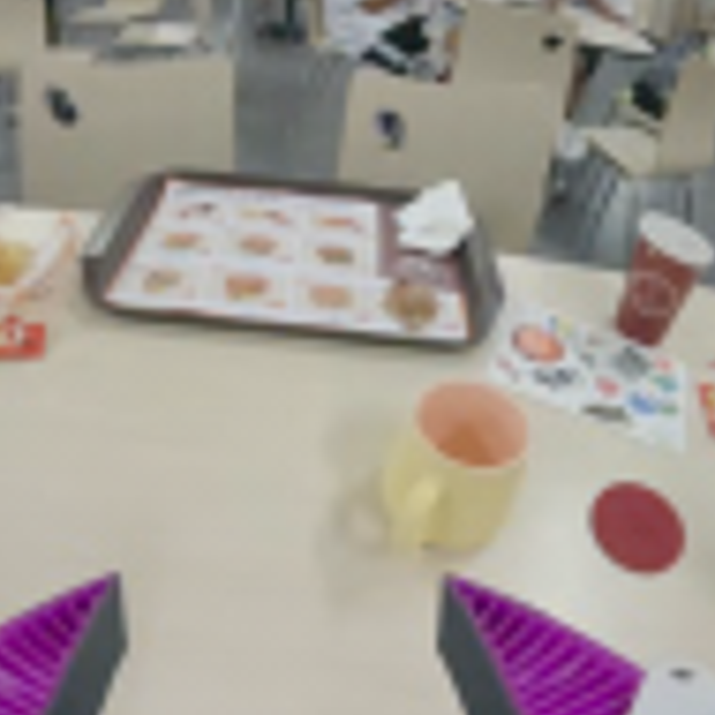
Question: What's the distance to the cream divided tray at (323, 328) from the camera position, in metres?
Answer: I can't tell, because I don't see any cream divided tray.

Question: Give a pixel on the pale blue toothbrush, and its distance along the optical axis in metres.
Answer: I can't tell, because I don't see any pale blue toothbrush.

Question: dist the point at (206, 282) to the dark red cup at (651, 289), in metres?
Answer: Roughly 0.466 meters.

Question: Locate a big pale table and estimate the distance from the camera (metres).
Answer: (161, 470), 0.482 meters

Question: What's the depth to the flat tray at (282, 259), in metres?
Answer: Roughly 0.705 meters.

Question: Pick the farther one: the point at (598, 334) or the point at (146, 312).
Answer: The point at (598, 334).

